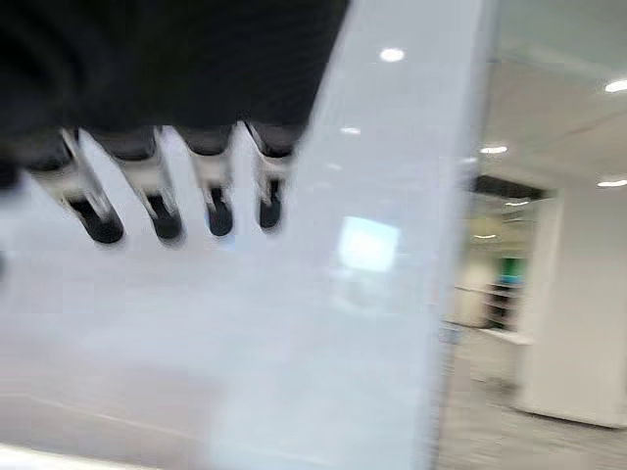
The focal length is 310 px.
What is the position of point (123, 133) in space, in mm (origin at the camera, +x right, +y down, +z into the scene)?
(-47, -32, 84)

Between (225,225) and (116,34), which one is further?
(225,225)

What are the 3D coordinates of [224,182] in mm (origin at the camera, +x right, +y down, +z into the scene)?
(-29, -27, 120)

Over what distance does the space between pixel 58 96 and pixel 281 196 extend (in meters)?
0.098

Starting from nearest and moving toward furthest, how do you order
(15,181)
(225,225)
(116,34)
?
(116,34), (15,181), (225,225)

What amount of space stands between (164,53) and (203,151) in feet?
0.192

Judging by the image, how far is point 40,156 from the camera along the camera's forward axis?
9.8 centimetres

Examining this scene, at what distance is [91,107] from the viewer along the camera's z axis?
0.219 ft

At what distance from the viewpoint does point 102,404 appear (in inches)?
10.24

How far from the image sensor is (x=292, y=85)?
2.05 inches

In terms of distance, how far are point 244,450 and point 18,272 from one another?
0.253m

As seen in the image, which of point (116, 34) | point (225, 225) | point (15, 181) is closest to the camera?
point (116, 34)

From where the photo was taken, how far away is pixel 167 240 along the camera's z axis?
164 mm

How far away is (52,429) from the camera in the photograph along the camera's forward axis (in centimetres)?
25.0

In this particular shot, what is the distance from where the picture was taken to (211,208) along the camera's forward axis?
13.9cm

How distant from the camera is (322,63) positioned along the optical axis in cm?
4.9

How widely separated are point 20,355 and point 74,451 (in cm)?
9.5

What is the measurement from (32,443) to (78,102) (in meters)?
0.307

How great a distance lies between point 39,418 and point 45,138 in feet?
0.906

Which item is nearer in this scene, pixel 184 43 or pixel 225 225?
pixel 184 43

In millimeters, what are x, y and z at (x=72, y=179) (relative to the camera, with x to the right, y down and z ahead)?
(-87, -28, 120)

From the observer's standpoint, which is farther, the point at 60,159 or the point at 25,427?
the point at 25,427

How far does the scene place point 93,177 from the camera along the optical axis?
0.132 metres
